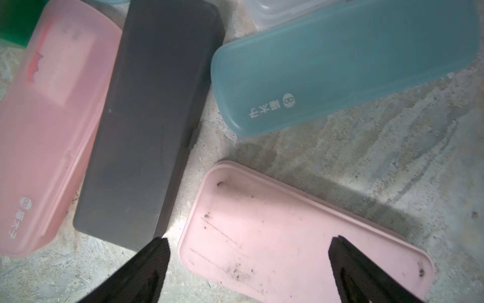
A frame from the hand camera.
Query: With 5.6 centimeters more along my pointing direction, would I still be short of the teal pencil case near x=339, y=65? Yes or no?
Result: Yes
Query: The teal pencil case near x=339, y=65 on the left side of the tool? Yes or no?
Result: No
